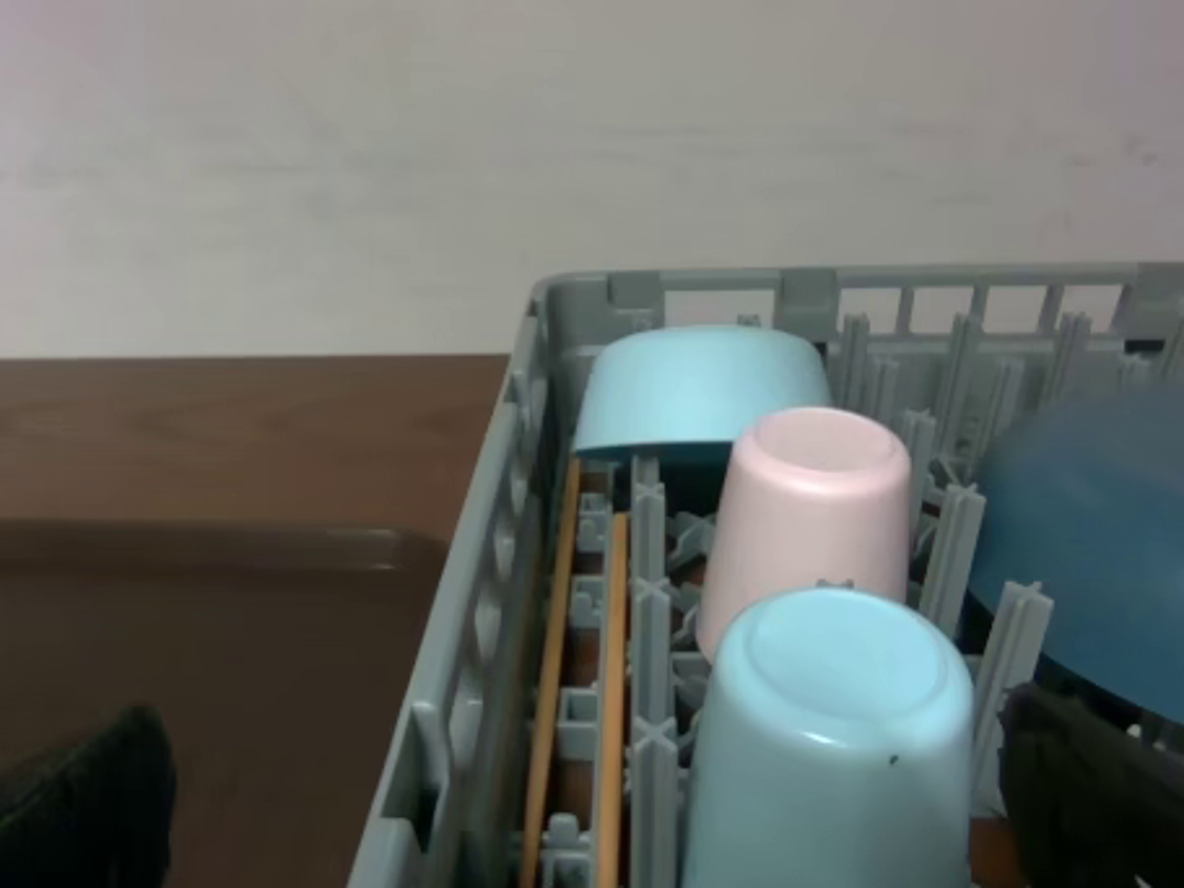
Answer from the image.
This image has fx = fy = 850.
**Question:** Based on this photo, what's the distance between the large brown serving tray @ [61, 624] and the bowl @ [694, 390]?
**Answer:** 0.302 metres

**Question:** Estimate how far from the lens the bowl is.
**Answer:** 0.325 metres

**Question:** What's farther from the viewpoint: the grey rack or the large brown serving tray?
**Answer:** The large brown serving tray

